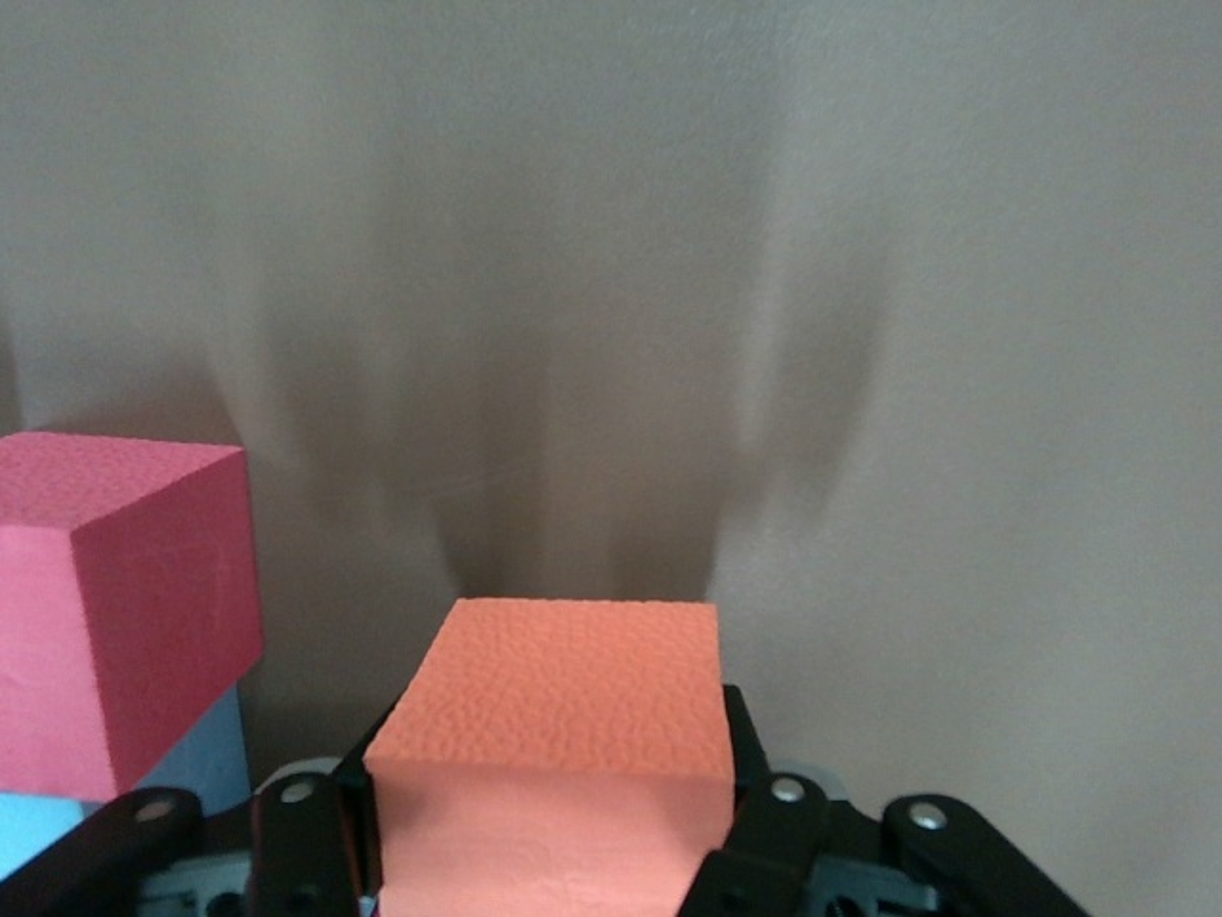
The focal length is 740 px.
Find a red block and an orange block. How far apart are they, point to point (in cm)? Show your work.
Red block: at (128, 593), depth ≈ 15.2 cm
Orange block: at (548, 763), depth ≈ 11.6 cm
Offset across the image ≈ 9.3 cm
Depth offset = 15.2 - 11.6 = 3.6 cm
Distance = sqrt(offset across the image^2 + depth offset^2) = sqrt(9.3^2 + 3.6^2) = 10.0 cm
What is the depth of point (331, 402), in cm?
18.6
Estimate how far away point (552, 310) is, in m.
0.175
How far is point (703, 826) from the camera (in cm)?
11.5
